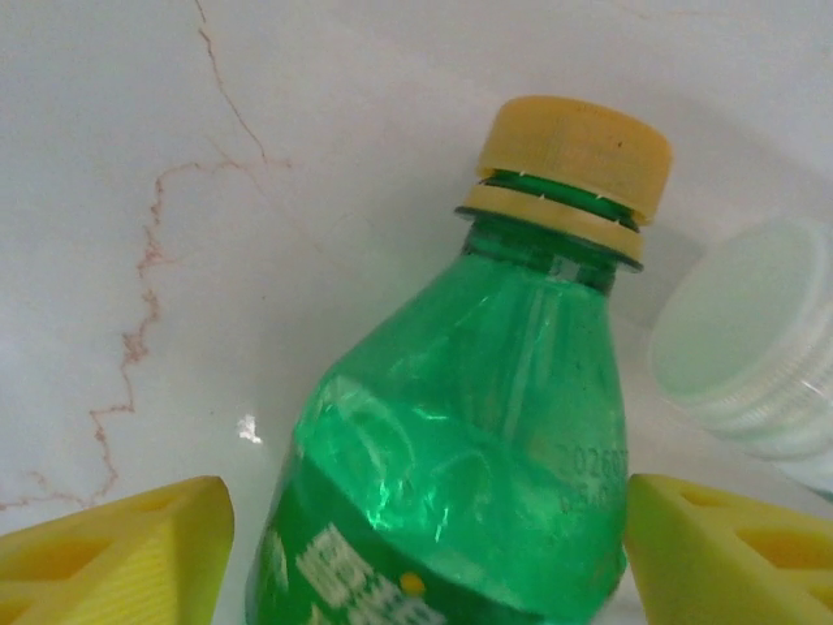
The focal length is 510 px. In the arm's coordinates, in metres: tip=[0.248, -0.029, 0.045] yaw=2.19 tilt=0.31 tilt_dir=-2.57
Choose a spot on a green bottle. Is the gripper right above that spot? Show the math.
Green bottle: pixel (482, 443)
Going straight down, the gripper lands at: (425, 502)
Offset right in the picture ≈ 0.007 m
Offset up in the picture ≈ 0.021 m
Picture right, in the arm's axes = (cos(yaw), sin(yaw)) = (cos(2.19), sin(2.19)) = (-0.580, 0.814)
Picture up, in the arm's axes = (-sin(yaw), cos(yaw)) = (-0.814, -0.580)
Move = offset right * picture right + offset up * picture up = 0.007 * (-0.580, 0.814) + 0.021 * (-0.814, -0.580) = (-0.021, -0.006) m
Goal = tip + move = (0.248, -0.029) + (-0.021, -0.006) = (0.227, -0.035) m
Length of the move = sqrt((-0.021)^2 + (-0.006)^2) = 0.022 m
Lined up (within 0.02 m)? 0.022 >= 0.02, so no
